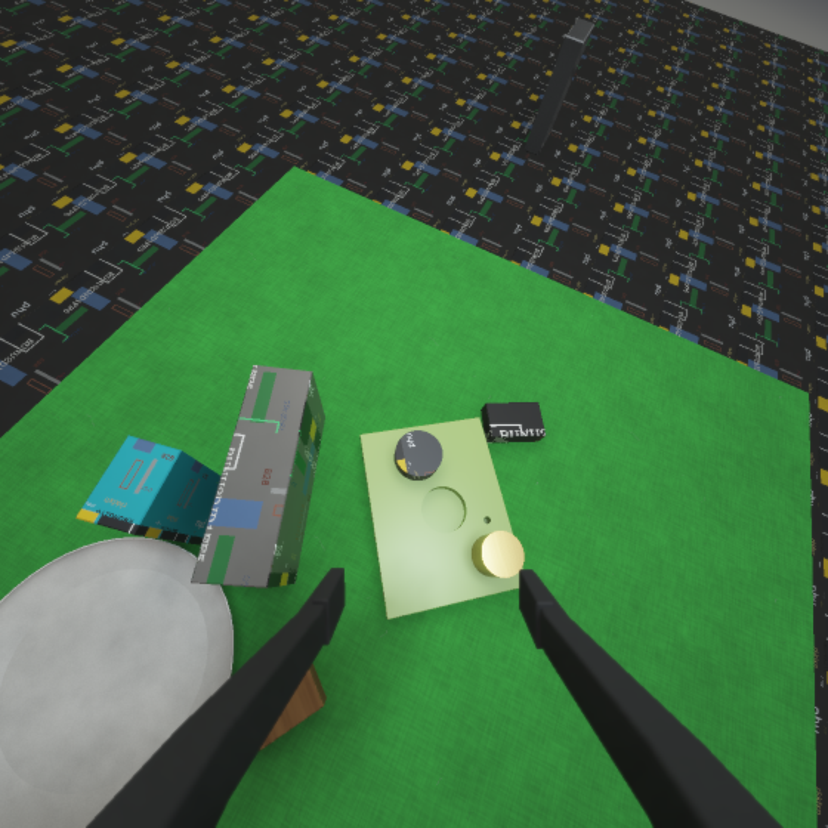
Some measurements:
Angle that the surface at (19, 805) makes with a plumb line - 68°
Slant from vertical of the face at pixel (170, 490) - 0°
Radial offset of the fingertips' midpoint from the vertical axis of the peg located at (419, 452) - 10.6 centimeters
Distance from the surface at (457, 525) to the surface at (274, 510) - 16.7 centimeters
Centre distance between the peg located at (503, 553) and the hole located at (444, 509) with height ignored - 5.6 centimeters
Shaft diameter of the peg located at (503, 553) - 3.5 centimeters
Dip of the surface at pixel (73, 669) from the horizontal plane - 0°
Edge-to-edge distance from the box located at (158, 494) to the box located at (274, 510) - 2.0 centimeters
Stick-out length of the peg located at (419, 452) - 1.7 centimeters
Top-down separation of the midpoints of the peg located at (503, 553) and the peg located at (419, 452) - 10.8 centimeters
